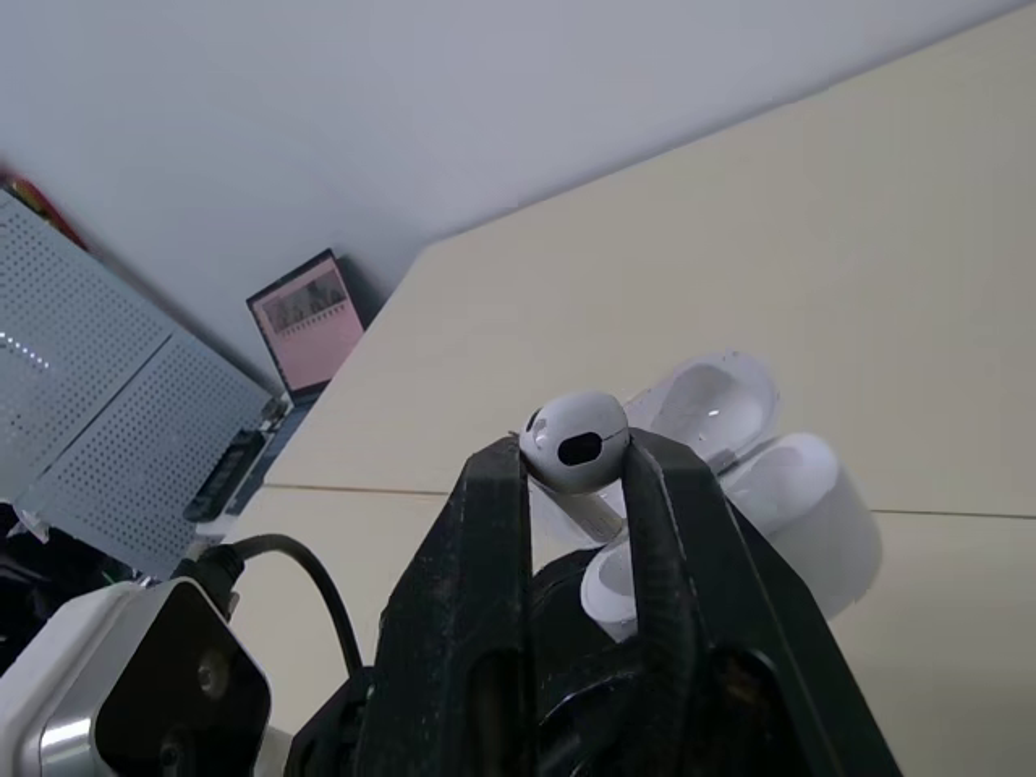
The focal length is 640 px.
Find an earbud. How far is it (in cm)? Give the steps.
Pixel: (573, 441)
Edges: (520, 442), (627, 442)
Size in pixels = 627 - 520 = 107 px
True size ≈ 1.6 cm
Distance = focal length · true size / size in pixels = 640 · 1.6 / 107 = 9.6 cm
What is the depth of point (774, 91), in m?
0.571
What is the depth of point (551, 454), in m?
0.093
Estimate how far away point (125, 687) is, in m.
0.119
